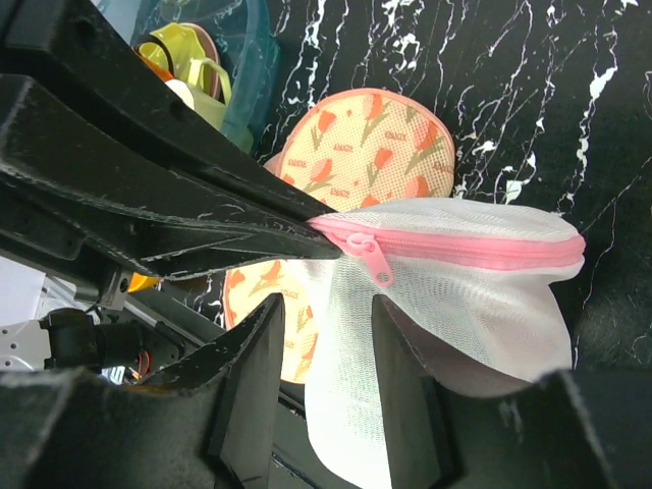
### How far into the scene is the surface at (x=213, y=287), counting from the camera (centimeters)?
about 52.5 cm

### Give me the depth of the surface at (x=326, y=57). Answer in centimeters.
about 47.7 cm

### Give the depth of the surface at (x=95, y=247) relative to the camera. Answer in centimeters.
about 14.0 cm

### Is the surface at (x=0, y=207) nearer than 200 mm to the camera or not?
yes

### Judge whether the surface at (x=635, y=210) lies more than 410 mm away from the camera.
no

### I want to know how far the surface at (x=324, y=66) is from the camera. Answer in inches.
about 18.8 in

